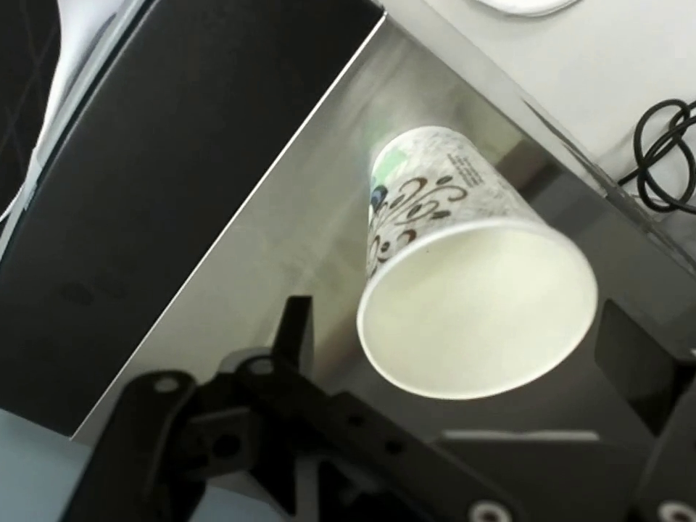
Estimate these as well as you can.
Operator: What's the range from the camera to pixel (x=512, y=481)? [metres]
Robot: 0.085 metres.
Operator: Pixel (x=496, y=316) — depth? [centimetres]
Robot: 20.8 centimetres.
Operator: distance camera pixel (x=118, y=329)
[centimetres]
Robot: 33.7 centimetres.
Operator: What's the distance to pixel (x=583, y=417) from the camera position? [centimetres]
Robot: 43.3 centimetres.
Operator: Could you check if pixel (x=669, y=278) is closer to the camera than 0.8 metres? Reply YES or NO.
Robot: YES.
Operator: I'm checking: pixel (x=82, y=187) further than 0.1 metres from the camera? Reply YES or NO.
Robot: YES.
